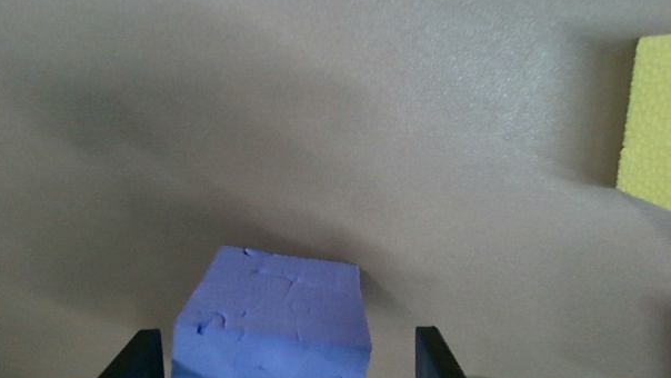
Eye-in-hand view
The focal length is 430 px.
Is it wrong to say the purple block near x=272, y=349 isn't to the right of the yellow block near x=644, y=163?
no

If a robot misplaced the purple block near x=272, y=349 onto the yellow block near x=644, y=163's location, which direction in the image fixes it, right or left?
left

If you scatter-plot the objects' pixel coordinates on matplotlib's default y-up axes without inverting them, which of the purple block near x=272, y=349 or the yellow block near x=644, y=163 is plotted higher?
the purple block

